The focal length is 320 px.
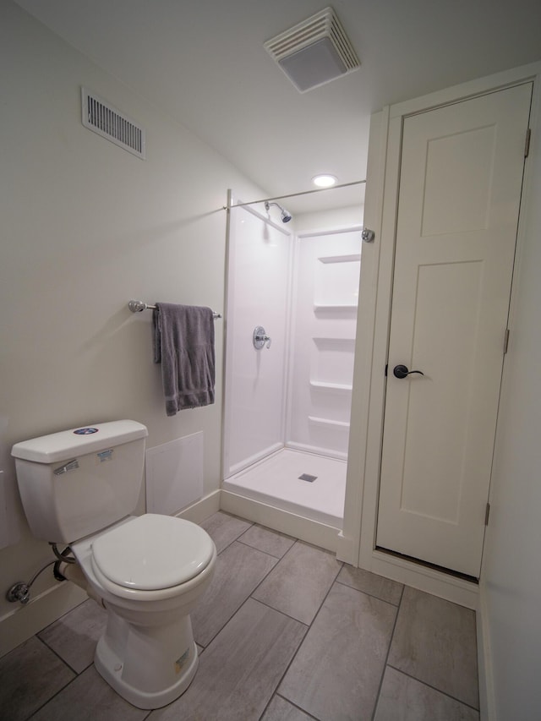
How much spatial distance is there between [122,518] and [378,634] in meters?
1.15

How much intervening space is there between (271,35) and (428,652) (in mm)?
2390

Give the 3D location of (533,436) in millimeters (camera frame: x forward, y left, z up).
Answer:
(858, -700, -202)

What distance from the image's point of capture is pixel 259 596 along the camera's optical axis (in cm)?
148

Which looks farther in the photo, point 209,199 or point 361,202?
point 361,202

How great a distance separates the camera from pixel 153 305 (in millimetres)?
1625

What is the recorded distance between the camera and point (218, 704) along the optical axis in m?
1.04

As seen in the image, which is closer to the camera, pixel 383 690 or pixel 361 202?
pixel 383 690

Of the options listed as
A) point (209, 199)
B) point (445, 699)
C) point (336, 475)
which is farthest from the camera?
point (336, 475)

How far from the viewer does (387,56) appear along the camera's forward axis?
4.12ft

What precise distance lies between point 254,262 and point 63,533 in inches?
74.8

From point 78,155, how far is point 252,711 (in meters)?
2.08

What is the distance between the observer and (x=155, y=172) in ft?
5.26

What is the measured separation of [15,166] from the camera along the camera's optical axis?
1.12m

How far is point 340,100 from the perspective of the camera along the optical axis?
1484 mm

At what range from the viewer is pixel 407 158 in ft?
4.91

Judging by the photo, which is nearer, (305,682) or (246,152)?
(305,682)

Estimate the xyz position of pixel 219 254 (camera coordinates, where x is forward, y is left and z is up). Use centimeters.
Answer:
(204, 32, 67)

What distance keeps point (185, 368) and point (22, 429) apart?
74 cm

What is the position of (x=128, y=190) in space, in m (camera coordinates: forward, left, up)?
(1.49, 0.66, 0.78)

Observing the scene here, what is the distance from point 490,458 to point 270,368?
1646 millimetres

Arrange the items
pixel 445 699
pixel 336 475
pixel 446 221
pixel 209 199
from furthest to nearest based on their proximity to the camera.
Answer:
pixel 336 475 > pixel 209 199 > pixel 446 221 > pixel 445 699

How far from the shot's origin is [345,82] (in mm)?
1383
